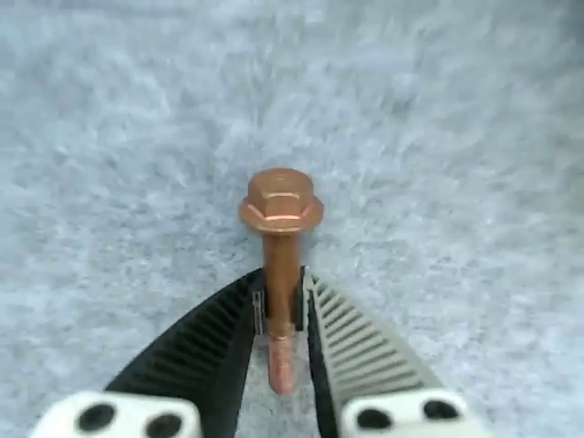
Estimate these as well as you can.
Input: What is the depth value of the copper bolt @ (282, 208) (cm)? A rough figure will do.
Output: 9 cm.
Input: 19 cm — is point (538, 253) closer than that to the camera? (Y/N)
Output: Y.
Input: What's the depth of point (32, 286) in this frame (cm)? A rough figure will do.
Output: 13 cm.
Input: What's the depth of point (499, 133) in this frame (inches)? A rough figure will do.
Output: 4 in.
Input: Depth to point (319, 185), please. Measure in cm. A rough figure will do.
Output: 11 cm.
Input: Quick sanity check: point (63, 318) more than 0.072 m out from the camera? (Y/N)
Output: Y.
